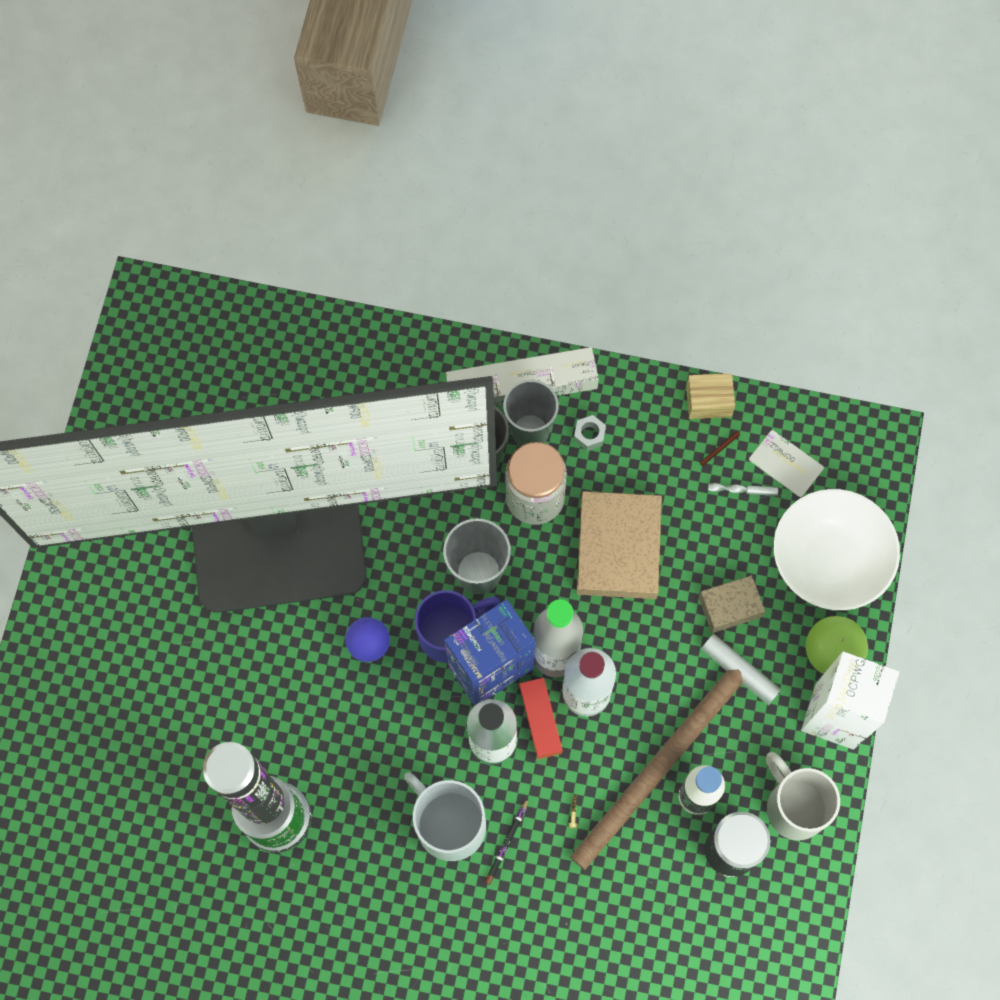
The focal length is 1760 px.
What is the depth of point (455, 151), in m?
3.427
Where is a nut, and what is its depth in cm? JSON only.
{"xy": [589, 442], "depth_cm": 233.5}
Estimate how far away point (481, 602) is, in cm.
222.2
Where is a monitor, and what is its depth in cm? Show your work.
Pixel: (256, 483)
Edges: (23, 538), (496, 475)
Apparent size = √((496 - 23)² + (538 - 475)²) = 477 px
True size ≈ 58.0 cm
Depth = focal length × true size / apparent size = 1760 × 58.0 / 477 = 214.0 cm
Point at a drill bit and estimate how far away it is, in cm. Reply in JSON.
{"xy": [747, 489], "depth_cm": 232.4}
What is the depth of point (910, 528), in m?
3.193
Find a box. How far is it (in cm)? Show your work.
Pixel: (619, 545)
Edges: (617, 596), (622, 494)
Apparent size = √((622 - 617)² + (596 - 494)²) = 102 px
True size ≈ 13.6 cm
Depth = focal length × true size / apparent size = 1760 × 13.6 / 102 = 234.7 cm
